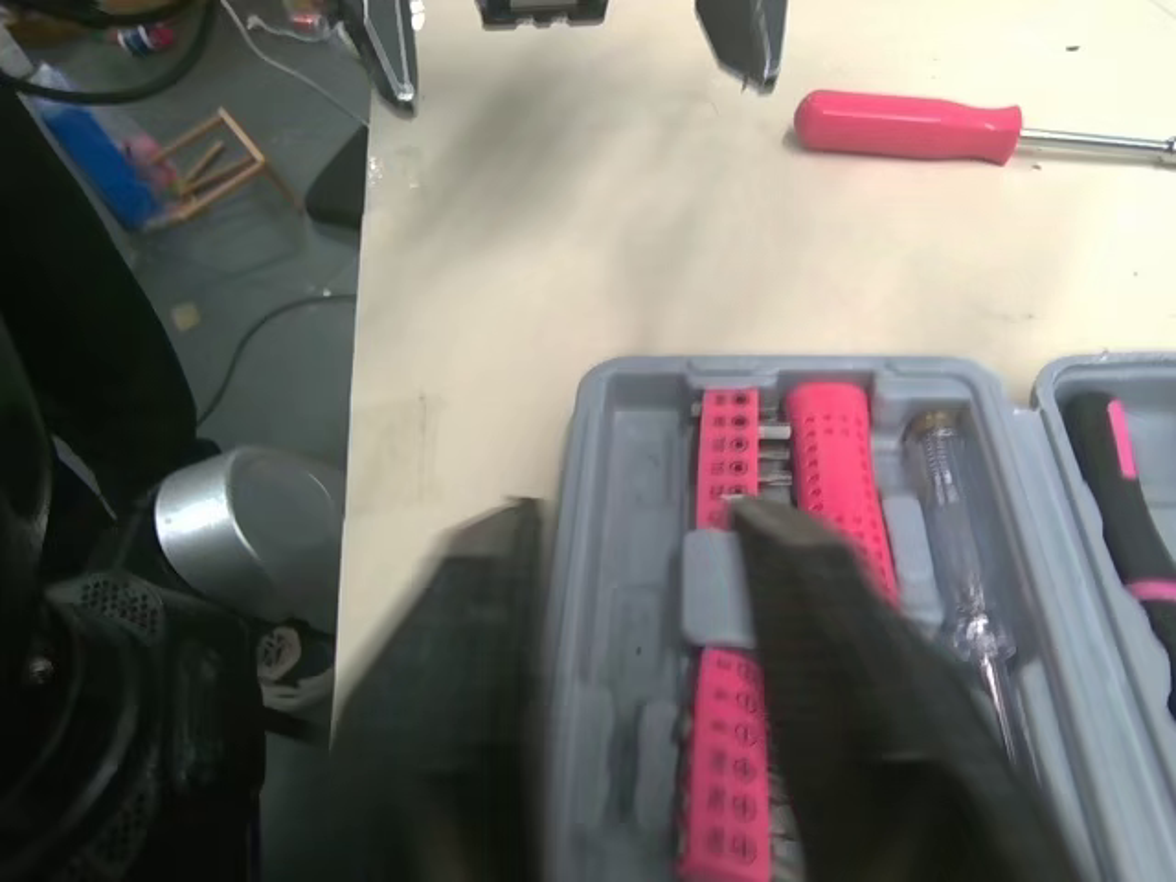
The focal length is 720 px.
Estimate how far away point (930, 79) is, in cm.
32.7
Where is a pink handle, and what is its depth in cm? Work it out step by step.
Pixel: (835, 120)
Edge pixels: (794, 118), (1017, 136)
Size in pixels = √((1017 − 794)² + (136 − 118)²) = 224 px
True size ≈ 8.5 cm
Distance from the camera = focal length × true size ÷ size in pixels = 720 × 8.5 ÷ 224 = 27.3 cm
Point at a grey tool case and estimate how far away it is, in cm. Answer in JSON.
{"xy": [647, 587], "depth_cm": 18.2}
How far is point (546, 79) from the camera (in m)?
0.355
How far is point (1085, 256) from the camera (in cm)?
25.1
